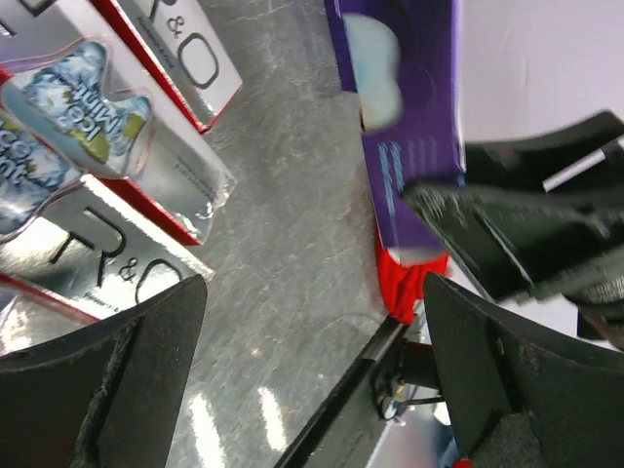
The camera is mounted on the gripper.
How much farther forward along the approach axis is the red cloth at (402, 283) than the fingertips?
I'd say 21.1 centimetres.
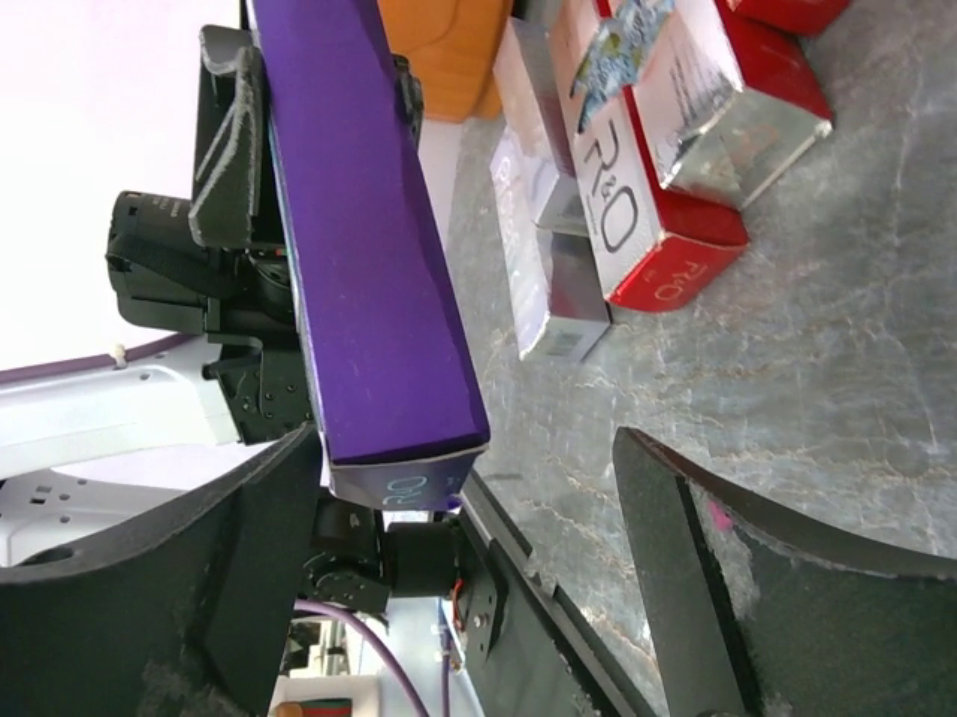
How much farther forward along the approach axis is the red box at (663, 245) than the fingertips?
I'd say 9.2 centimetres.
